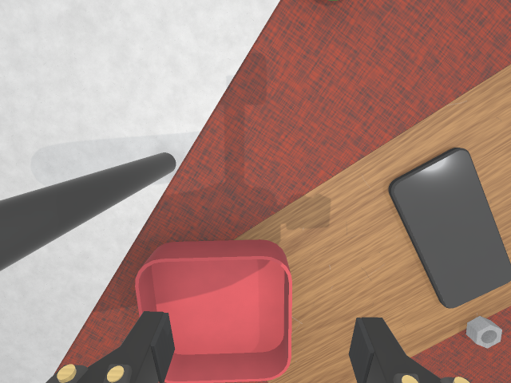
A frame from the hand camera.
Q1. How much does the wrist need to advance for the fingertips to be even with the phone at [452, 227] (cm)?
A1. 14.6 centimeters from the fingertips.

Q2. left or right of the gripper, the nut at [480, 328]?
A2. Right, as far as I can tell.

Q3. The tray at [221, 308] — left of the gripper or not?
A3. Yep

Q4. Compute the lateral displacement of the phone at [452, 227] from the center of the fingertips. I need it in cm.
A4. 18.0 centimeters right, roughly.

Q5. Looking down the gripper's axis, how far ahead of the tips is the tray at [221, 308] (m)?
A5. Approximately 0.125 meters.

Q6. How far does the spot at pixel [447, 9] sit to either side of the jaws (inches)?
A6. Roughly 5.8 inches right for the spot at pixel [447, 9].

